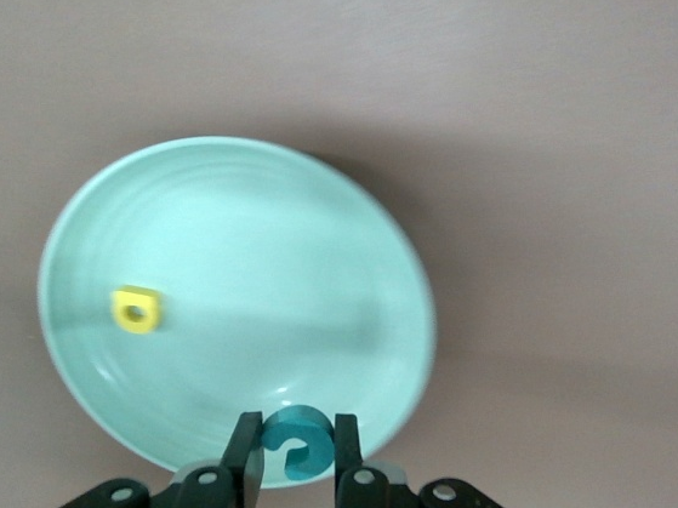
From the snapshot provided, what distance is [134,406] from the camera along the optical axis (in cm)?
26.6

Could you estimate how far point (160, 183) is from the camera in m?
0.227

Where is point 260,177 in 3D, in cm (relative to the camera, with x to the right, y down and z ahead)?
(-3.8, -3.7, 22.6)

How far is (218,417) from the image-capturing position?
27.7 cm

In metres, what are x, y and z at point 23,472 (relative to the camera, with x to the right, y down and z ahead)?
(-0.213, 0.148, 0.307)

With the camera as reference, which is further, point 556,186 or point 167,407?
point 167,407

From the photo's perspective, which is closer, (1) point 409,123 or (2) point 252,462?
(2) point 252,462

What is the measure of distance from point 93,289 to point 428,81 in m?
0.200

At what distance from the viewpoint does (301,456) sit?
0.156 meters

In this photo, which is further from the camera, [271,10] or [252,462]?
[271,10]

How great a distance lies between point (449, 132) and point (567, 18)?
6.7cm

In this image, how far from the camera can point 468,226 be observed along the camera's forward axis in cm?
23.7

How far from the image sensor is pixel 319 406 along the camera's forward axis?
0.886 ft

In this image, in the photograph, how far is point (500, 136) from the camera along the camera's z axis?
222 mm

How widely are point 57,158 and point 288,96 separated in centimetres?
12.3

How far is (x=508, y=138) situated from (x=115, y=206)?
192 millimetres

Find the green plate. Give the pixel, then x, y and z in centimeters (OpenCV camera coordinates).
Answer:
(239,312), at (-5.4, 3.2, 25.6)

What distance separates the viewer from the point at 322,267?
0.800 ft
